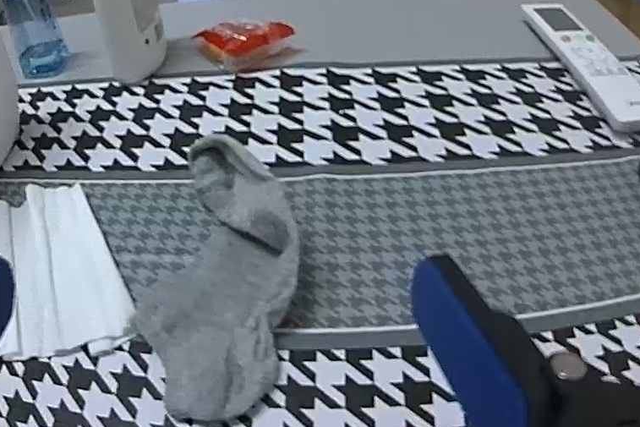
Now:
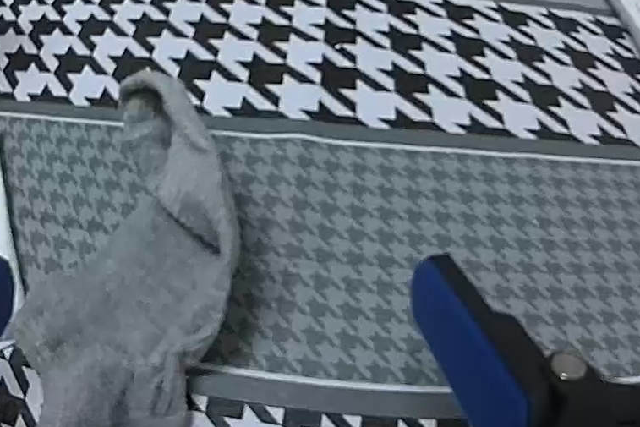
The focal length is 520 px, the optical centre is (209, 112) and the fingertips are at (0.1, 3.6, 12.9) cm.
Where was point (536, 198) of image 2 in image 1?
[501, 196]
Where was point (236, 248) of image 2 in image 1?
[299, 244]
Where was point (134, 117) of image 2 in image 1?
[203, 170]
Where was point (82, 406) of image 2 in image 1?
[201, 363]
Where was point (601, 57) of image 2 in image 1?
[546, 94]
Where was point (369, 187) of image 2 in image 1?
[378, 203]
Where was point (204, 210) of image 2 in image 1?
[273, 217]
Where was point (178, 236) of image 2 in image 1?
[248, 247]
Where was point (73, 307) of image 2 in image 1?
[181, 301]
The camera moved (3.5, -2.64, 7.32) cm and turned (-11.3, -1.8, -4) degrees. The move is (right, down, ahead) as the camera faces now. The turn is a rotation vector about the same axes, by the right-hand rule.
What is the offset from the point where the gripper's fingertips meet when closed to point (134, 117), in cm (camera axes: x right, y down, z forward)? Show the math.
Same point in image 1: (203, 170)
Lens distortion: small
With the camera's turn undone = (203, 170) rotated by (11.3, 1.8, 4) degrees = (219, 67)
Disparity in x = 219 - 134 = 85 px
Pixels from centre = 219 - 209 = 10 px
Depth = (focal length * move right - pixels from centre * move ahead) / disparity = (520 * 3.5 - 10 * 7.32) / 85 = (1820 - 73.2) / 85 = 1746.8 / 85 = 20.6 cm
Right of the camera = (x - centre x) * depth / focal length = (134 - 209) * 20.6 / 520 = -3.0 cm
Down from the camera = (y - centre y) * depth / focal length = (117 - 112) * 20.6 / 520 = 0.2 cm
From the fingertips = (right, down, depth) - fingertips = (-3.0, 0.2, 20.6) - (0.1, 3.6, 12.9) = (-3.1, -3.4, 7.7) cm
If I closed now, would that point be between the fingertips? no
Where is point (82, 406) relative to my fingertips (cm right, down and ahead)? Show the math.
Same point in image 1: (201, 363)
Lens distortion: too large to triangulate
Depth ≈ 13.4 cm
Right of the camera ≈ -3.8 cm
Down from the camera ≈ 8.8 cm
From the fingertips = (right, down, depth) - fingertips = (-3.8, 8.8, 13.4) - (0.1, 3.6, 12.9) = (-3.9, 5.2, 0.5) cm
If I closed now, would that point be between the fingertips? no
